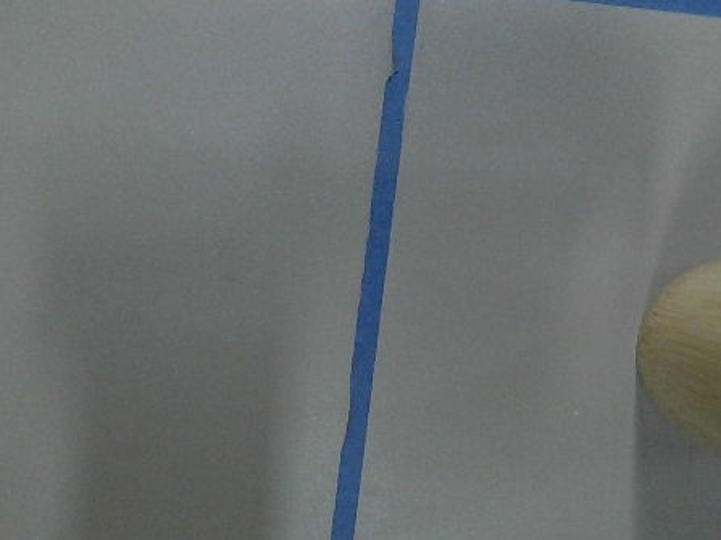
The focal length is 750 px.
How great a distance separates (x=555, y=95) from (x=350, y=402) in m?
0.158

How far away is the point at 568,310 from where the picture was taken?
320 millimetres

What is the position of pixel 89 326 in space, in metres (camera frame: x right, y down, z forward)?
(-0.118, 0.025, 0.327)

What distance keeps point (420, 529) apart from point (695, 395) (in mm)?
131

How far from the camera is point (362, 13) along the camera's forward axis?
31.8cm

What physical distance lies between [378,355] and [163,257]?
10.2 centimetres

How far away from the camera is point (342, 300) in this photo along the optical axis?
1.059 ft

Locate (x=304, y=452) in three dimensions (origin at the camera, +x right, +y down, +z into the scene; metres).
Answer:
(-0.025, 0.080, 0.326)

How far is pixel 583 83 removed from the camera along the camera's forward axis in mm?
316

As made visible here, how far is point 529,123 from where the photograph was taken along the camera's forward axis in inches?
12.48

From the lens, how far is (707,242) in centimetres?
31.6

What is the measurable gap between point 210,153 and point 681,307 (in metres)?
0.204

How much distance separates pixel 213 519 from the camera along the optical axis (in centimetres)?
32.8

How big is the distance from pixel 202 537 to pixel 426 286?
0.488 feet

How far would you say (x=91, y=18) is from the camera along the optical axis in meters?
0.322

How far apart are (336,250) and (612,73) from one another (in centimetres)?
13.9

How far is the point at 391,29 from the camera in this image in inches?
12.50

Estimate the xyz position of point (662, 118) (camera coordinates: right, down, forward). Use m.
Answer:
(0.128, -0.064, 0.315)
